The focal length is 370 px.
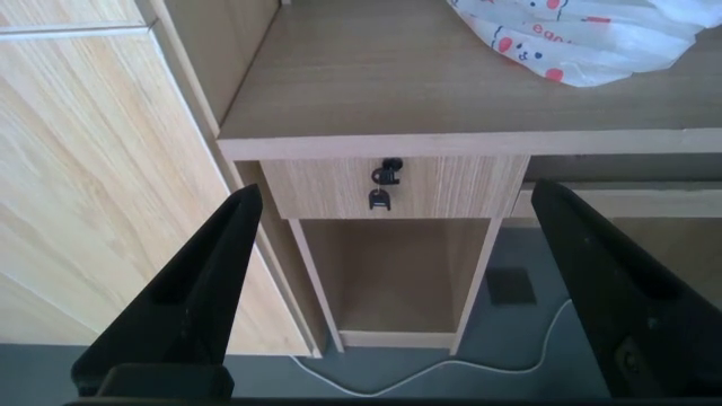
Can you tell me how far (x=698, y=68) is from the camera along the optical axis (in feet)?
1.276

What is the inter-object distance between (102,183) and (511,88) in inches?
18.64

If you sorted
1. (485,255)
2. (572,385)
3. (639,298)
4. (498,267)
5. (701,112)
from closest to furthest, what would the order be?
(639,298) < (701,112) < (485,255) < (572,385) < (498,267)

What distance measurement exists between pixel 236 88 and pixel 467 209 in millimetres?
307

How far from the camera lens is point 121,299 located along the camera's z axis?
25.90 inches

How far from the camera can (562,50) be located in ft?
1.205

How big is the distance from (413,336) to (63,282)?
0.683 metres

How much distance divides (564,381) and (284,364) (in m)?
0.672

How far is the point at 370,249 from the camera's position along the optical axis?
93.7 cm

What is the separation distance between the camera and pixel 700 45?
1.364 ft

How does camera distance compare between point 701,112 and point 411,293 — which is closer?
point 701,112

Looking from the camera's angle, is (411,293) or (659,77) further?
(411,293)

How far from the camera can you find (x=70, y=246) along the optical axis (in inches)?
20.78

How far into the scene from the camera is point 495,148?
0.355 m

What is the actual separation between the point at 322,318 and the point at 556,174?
0.586 meters

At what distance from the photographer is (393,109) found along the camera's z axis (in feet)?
1.230

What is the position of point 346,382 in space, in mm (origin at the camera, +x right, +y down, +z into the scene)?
(-35, 405, 872)

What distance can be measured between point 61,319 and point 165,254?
0.447m

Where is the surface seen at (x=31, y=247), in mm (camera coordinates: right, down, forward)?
(-495, 50, 539)

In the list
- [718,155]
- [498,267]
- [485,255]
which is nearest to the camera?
[718,155]

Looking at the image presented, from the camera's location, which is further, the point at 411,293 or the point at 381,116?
the point at 411,293

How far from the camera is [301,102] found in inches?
15.51

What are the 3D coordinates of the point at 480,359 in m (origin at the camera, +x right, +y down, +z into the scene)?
(0.291, 0.359, 0.898)
